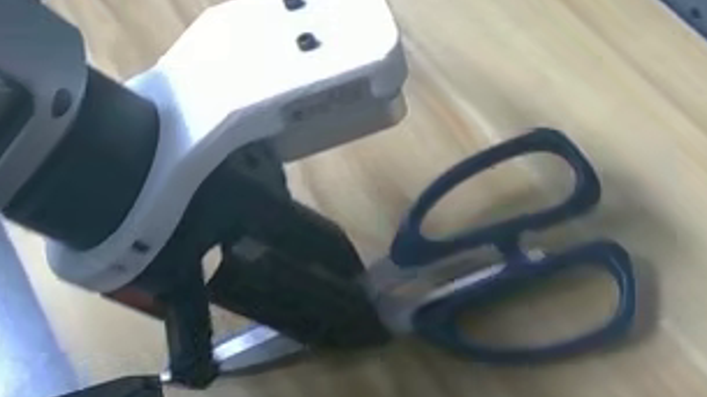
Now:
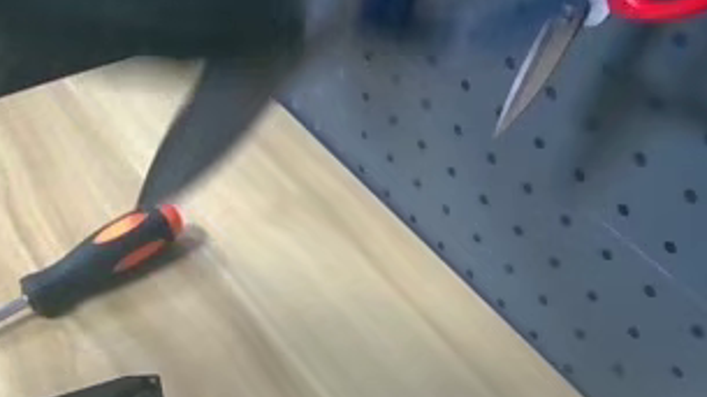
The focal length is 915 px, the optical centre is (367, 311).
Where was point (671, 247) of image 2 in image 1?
out of view
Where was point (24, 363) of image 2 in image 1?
hidden
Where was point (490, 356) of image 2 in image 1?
out of view
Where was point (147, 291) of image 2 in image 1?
hidden
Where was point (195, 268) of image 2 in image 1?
hidden
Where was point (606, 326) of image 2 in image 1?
out of view
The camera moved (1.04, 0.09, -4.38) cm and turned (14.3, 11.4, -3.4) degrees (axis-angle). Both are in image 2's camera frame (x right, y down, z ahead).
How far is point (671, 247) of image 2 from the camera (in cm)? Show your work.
In image 1: out of view, so can't triangulate
Estimated depth ~ 32.9 cm
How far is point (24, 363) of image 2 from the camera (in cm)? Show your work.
In image 1: hidden, so can't triangulate
Estimated depth ~ 41.7 cm
